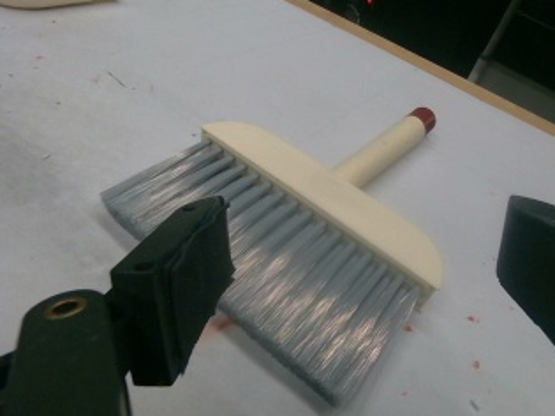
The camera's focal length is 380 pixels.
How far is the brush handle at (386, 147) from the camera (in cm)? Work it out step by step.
Actual size ~ 2.0 cm
Opposite edges: (379, 137), (396, 159)
Size in the image = sqrt((396 - 379)**2 + (159 - 137)**2) = 28 px
Distance = focal length * actual size / size in the image = 380 * 2.0 / 28 = 27.1 cm
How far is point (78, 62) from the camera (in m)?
0.28
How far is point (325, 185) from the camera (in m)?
0.21
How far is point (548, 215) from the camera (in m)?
0.09
